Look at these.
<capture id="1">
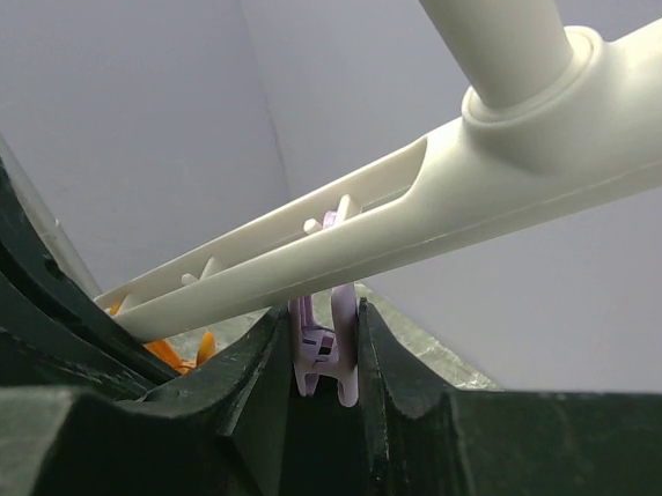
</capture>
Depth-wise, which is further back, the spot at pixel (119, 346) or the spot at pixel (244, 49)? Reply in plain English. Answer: Measured from the camera, the farther of the spot at pixel (119, 346) and the spot at pixel (244, 49) is the spot at pixel (244, 49).
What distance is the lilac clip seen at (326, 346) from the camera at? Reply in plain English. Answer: In camera coordinates, the lilac clip seen at (326, 346) has a depth of 13.9cm.
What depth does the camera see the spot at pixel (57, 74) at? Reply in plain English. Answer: From where the picture was taken, the spot at pixel (57, 74) is about 54.2cm away.
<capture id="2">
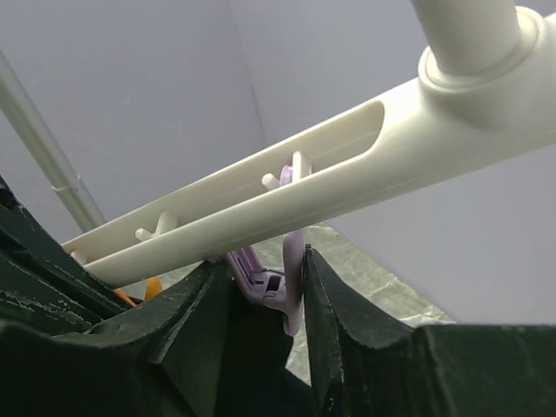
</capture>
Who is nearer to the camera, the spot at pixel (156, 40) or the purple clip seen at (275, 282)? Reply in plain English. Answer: In this photo, of the spot at pixel (156, 40) and the purple clip seen at (275, 282), the one closer to the camera is the purple clip seen at (275, 282).
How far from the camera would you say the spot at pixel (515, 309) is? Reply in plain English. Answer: The depth of the spot at pixel (515, 309) is 44.8cm.
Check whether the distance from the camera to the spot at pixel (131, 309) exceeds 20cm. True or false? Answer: False
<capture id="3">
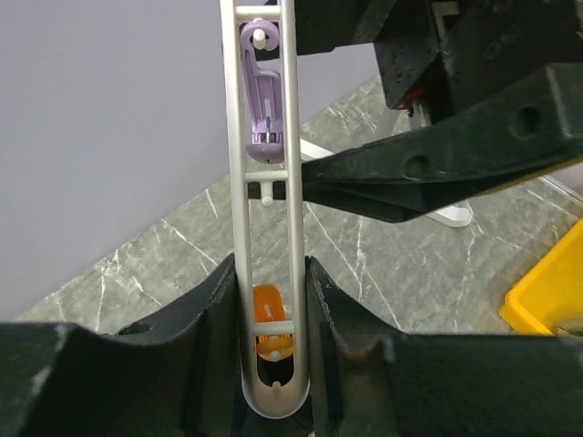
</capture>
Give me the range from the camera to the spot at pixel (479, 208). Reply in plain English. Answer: Along the camera's viewing axis, the spot at pixel (479, 208) is 62.7cm out.
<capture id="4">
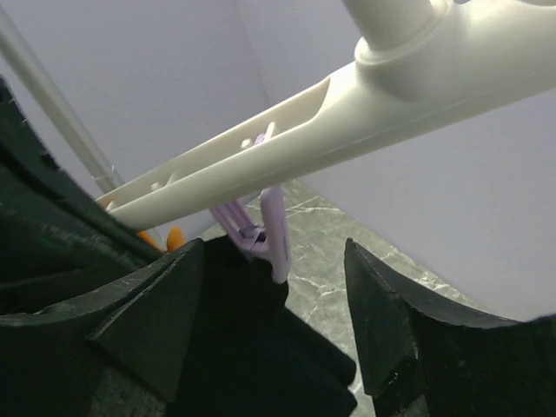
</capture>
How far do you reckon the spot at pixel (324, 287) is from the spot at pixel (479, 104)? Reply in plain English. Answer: The 3D distance between the spot at pixel (324, 287) and the spot at pixel (479, 104) comes to 54.5cm.
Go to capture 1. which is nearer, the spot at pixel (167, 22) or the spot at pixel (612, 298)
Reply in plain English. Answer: Between the spot at pixel (167, 22) and the spot at pixel (612, 298), the one that comes first in depth is the spot at pixel (612, 298).
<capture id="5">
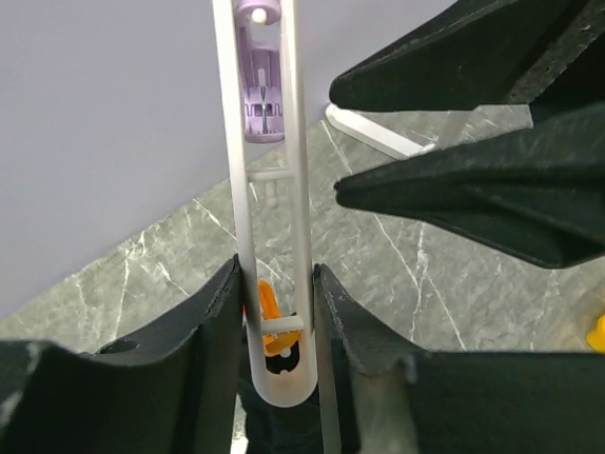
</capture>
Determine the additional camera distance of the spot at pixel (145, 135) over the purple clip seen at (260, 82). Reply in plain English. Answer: The difference in camera distance, the spot at pixel (145, 135) minus the purple clip seen at (260, 82), is 35.6cm.
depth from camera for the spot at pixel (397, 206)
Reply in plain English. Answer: Along the camera's viewing axis, the spot at pixel (397, 206) is 12.5cm out.
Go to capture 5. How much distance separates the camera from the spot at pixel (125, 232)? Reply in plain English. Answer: The distance between the lens and the spot at pixel (125, 232) is 57.1cm.
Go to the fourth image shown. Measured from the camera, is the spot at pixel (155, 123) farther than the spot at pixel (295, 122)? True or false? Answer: True
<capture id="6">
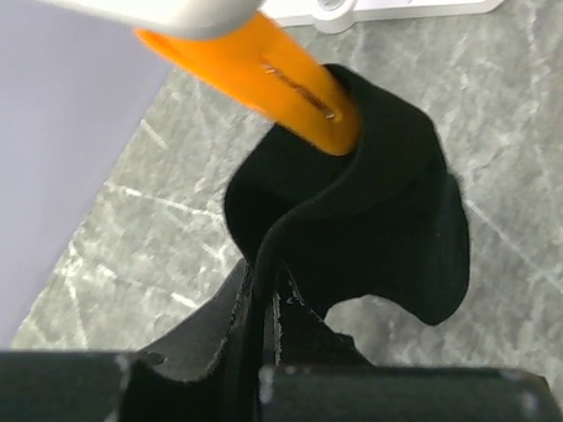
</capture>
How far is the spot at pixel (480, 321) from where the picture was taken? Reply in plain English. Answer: The z-distance from the camera to the spot at pixel (480, 321) is 42.7cm.
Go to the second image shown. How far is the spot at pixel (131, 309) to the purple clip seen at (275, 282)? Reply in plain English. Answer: The purple clip seen at (275, 282) lies at a distance from the spot at pixel (131, 309) of about 6.8cm.
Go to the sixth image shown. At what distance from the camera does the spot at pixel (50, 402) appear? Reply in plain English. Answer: In camera coordinates, the spot at pixel (50, 402) has a depth of 3.2cm.
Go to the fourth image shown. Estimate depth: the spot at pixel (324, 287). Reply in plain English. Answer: Along the camera's viewing axis, the spot at pixel (324, 287) is 60.1cm out.
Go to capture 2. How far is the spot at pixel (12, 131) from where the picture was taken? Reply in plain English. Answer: The spot at pixel (12, 131) has a depth from the camera of 54.7cm.
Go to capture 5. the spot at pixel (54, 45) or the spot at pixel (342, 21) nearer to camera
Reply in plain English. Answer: Between the spot at pixel (54, 45) and the spot at pixel (342, 21), the lens is nearest to the spot at pixel (54, 45).
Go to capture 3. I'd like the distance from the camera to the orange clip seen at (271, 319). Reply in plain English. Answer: From the lens, the orange clip seen at (271, 319) is about 13.1cm away.
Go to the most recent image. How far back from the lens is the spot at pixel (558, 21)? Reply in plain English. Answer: The image puts the spot at pixel (558, 21) at a depth of 48.6cm.
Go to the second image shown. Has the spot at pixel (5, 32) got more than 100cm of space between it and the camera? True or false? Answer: False
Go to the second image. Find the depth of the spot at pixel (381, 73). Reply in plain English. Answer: The estimated depth of the spot at pixel (381, 73) from the camera is 45.4cm.
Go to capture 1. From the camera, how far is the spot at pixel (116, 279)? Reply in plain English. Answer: The range from the camera to the spot at pixel (116, 279) is 69.2cm.
